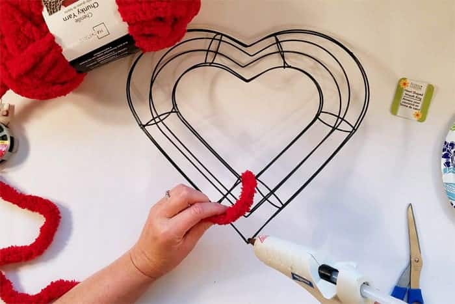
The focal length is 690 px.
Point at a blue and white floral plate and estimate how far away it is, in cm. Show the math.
Pixel: (449, 165)
Opposite edges: (452, 125), (452, 206)
Span in the image = 206 - 125 = 81 px
True span ≈ 10.7 cm
Depth = focal length · true span / span in the image = 690 · 10.7 / 81 = 91.1 cm
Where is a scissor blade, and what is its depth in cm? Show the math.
Pixel: (414, 250)
Opposite edges: (410, 204), (417, 288)
Span in the image = √((417 - 410)² + (288 - 204)²) = 84 px
True span ≈ 11.2 cm
Depth = focal length · true span / span in the image = 690 · 11.2 / 84 = 92.0 cm
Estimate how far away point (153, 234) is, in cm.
82.3
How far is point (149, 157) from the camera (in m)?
0.929
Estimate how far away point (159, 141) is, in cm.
92.7
